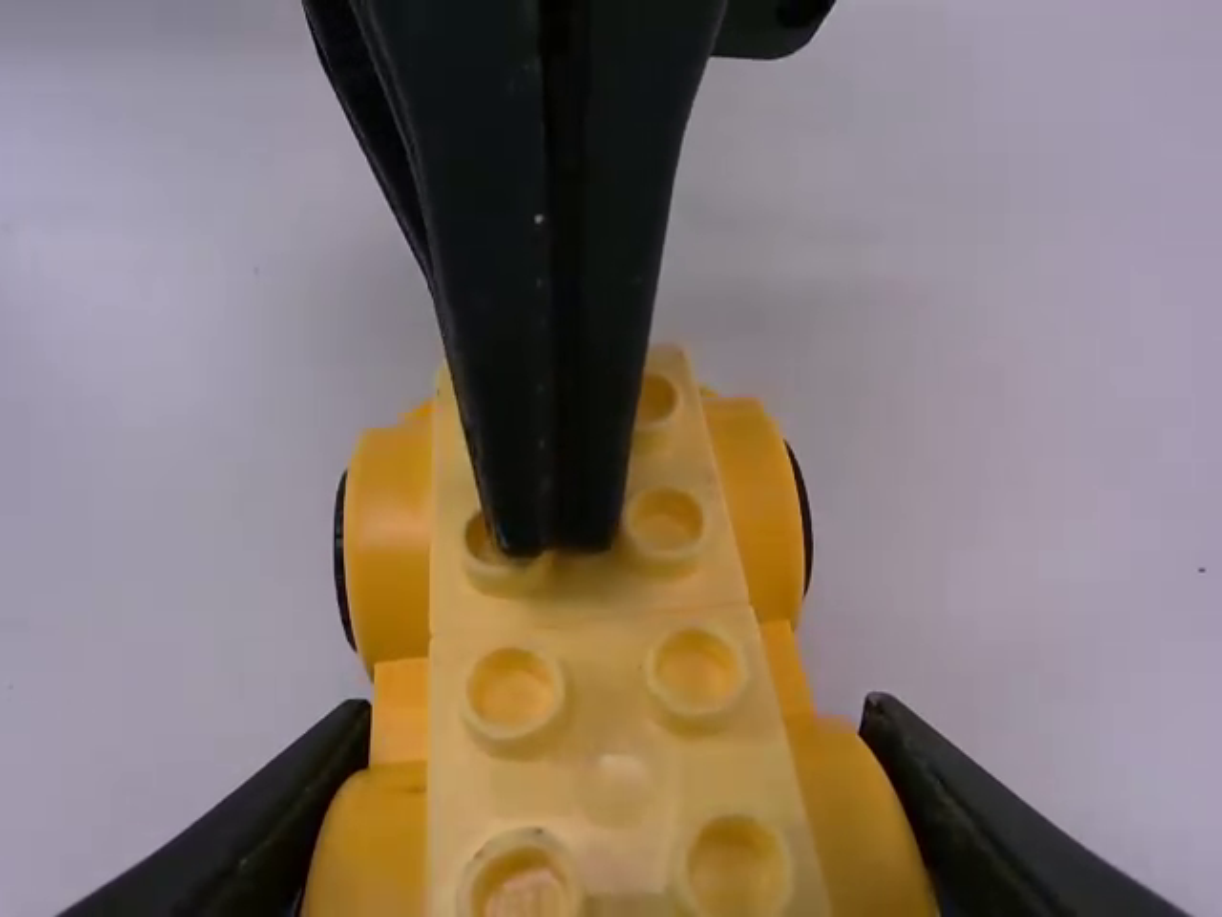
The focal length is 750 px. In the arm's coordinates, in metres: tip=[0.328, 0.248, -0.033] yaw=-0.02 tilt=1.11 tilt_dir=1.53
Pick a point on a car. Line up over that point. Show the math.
Car: at (390, 543)
Where the gripper would land: (618, 741)
Gap right in the image ≈ -0.026 m
Gap up in the image ≈ 0.014 m
Image right, in the arm's axes = (cos(yaw), sin(yaw)) = (cos(-0.02), sin(-0.02)) = (1.000, -0.020)
Image up, in the arm's axes = (-sin(yaw), cos(yaw)) = (0.020, 1.000)
Move = gap right × image right + gap up × image up = -0.026 × (1.000, -0.020) + 0.014 × (0.020, 1.000) = (-0.026, 0.015) m
New position = tip + move = (0.328, 0.248) + (-0.026, 0.015) = (0.302, 0.263) m
Length of the move = √((-0.026)² + 0.015²) = 0.030 m
Lined up before the move (within 0.02 m)? 0.030 ≥ 0.02, so no
